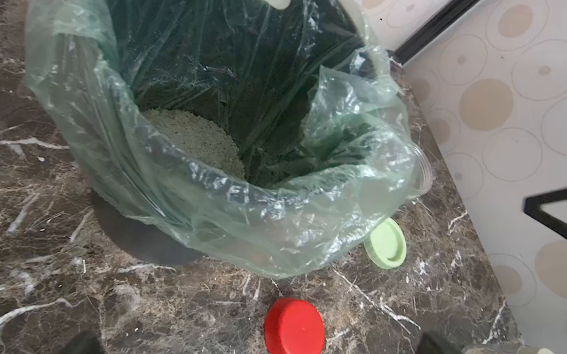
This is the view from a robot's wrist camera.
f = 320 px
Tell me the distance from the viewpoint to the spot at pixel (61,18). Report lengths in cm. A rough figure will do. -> About 13 cm.
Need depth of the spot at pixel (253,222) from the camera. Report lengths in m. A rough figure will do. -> Somewhere near 0.15 m.
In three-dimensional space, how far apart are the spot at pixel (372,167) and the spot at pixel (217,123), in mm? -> Roughly 255 mm.
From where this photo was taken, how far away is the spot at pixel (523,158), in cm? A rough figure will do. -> Around 68 cm.
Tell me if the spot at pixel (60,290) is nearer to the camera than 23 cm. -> nope
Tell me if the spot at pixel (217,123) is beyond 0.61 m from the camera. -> nope
